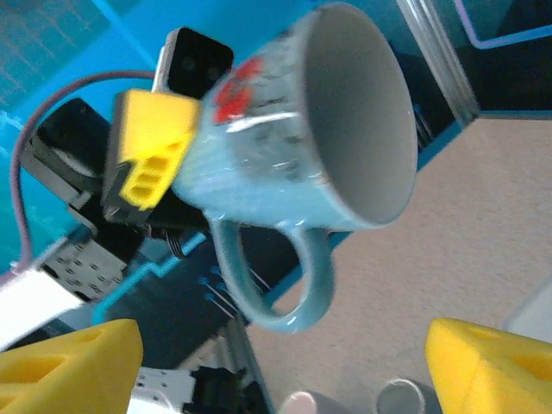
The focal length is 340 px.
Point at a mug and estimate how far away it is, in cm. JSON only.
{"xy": [304, 150], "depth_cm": 9.9}
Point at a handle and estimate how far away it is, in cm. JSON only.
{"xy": [309, 241], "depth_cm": 12.2}
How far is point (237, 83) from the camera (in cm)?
11.9
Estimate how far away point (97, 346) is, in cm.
7.4
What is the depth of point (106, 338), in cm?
7.7
